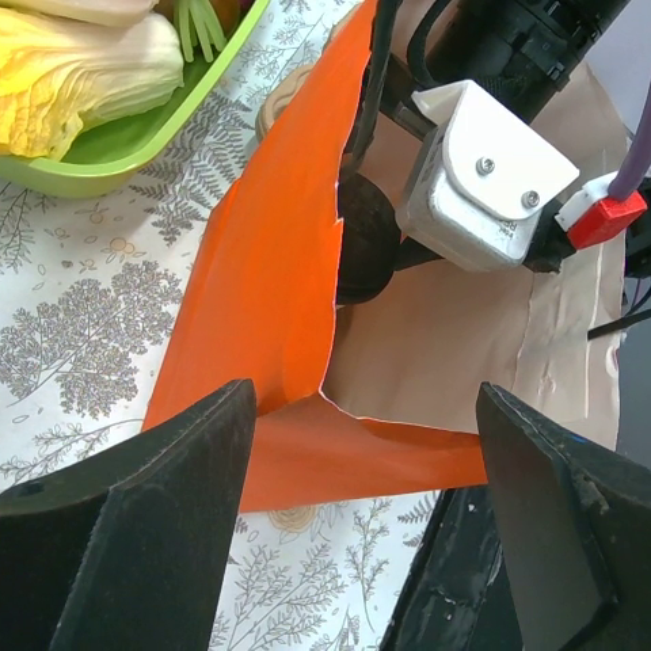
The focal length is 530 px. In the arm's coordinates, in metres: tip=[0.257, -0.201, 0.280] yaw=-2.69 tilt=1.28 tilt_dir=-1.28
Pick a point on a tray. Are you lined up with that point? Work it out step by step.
Tray: at (92, 152)
Spot straight below the gripper: (187, 473)
Error right in the image ~ -0.098 m
Error up in the image ~ 0.219 m
Image right, in the arm's axes = (cos(yaw), sin(yaw)) = (cos(-2.69), sin(-2.69)) = (-0.900, -0.436)
Image up, in the arm's axes = (-sin(yaw), cos(yaw)) = (0.436, -0.900)
Move = error right * image right + error up * image up = -0.098 * (-0.900, -0.436) + 0.219 * (0.436, -0.900) = (0.184, -0.154) m
Goal = tip + move = (0.257, -0.201) + (0.184, -0.154) = (0.441, -0.355) m
Length of the move = sqrt(0.184**2 + (-0.154)**2) = 0.240 m
Lined up (within 0.02 m)? 0.240 >= 0.02, so no
